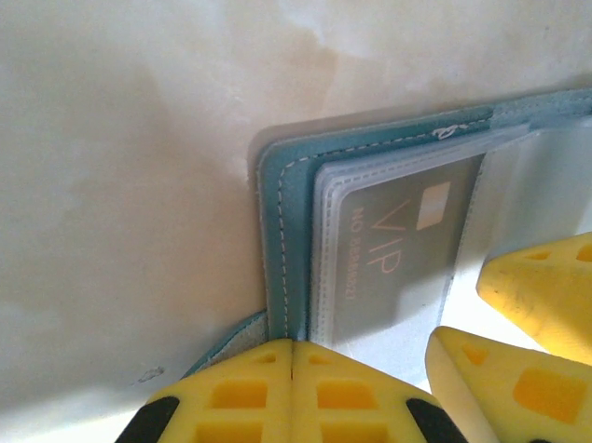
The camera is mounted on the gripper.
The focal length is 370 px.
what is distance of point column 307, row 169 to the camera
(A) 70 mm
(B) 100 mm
A
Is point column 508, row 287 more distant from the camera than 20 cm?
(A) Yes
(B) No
B
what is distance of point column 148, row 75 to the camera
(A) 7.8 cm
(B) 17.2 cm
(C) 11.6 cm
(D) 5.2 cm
D
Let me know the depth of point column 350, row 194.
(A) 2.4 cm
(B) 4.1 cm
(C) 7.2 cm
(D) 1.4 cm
C
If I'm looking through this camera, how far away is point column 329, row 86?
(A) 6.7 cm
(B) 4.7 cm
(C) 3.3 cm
A
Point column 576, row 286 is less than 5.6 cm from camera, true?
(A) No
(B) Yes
A
